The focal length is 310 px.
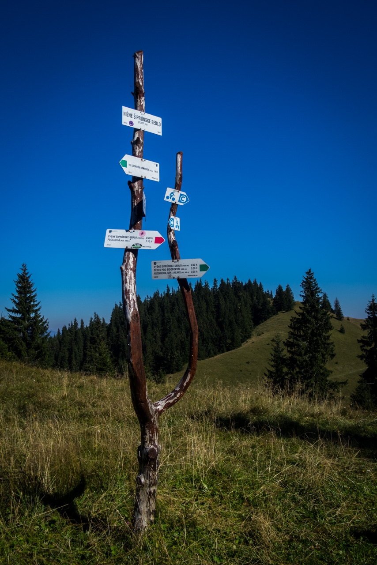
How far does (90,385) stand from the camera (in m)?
9.34

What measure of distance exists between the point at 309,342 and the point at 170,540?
3488 centimetres

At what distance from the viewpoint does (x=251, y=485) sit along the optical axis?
3.72 meters

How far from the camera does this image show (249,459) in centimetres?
431

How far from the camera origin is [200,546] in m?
2.77

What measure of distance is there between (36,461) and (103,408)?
2.77 metres

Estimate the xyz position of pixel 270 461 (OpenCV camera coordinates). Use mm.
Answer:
(1104, 2400, 4117)

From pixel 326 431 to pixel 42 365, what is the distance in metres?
12.5

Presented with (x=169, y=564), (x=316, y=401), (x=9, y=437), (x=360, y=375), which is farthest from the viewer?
(x=360, y=375)

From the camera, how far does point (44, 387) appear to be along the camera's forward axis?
28.2ft

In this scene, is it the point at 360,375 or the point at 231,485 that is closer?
the point at 231,485

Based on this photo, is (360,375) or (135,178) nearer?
(135,178)

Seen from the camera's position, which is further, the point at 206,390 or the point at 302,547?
the point at 206,390

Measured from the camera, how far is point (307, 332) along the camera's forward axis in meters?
34.7

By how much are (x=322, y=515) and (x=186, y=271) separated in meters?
3.00

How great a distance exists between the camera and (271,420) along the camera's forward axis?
19.8ft

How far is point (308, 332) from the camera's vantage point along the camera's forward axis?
34625mm

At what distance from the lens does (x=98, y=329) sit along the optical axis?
47.0 metres

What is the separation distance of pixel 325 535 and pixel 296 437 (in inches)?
90.5

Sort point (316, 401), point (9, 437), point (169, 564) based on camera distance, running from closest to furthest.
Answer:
point (169, 564), point (9, 437), point (316, 401)

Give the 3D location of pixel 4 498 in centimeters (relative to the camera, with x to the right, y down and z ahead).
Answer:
(-192, 225, 320)

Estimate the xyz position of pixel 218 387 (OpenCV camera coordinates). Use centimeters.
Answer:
(82, 289, 847)

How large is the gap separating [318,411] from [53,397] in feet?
20.4
